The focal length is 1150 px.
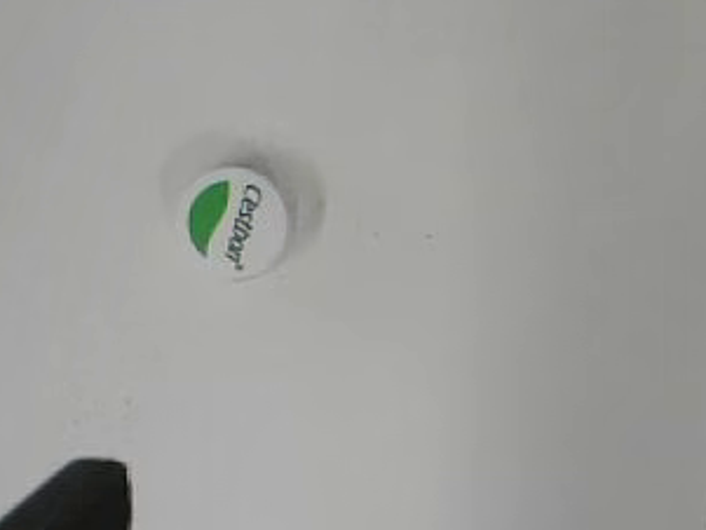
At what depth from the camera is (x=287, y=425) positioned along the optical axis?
1.052 feet

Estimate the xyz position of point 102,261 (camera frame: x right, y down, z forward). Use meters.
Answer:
(-0.068, -0.001, 0.323)

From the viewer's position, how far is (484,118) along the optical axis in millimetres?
313

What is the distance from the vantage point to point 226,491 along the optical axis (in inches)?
12.70

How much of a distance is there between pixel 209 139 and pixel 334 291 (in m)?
0.05

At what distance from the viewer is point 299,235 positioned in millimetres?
318

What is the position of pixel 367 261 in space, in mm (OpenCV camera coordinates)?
(4, -1, 317)

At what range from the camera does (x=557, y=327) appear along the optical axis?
0.31m

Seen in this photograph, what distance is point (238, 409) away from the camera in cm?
32.1

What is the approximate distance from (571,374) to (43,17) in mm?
173

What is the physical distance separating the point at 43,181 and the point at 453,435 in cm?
13.2

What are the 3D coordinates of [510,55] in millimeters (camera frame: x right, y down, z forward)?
(43, -57, 312)

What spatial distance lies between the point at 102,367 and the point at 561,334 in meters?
0.13

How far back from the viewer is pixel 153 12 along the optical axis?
0.32 m

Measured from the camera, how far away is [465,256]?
31.5 centimetres

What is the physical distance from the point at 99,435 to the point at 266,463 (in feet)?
0.15

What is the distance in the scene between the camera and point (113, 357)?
32.4 cm

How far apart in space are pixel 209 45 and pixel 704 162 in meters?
0.14
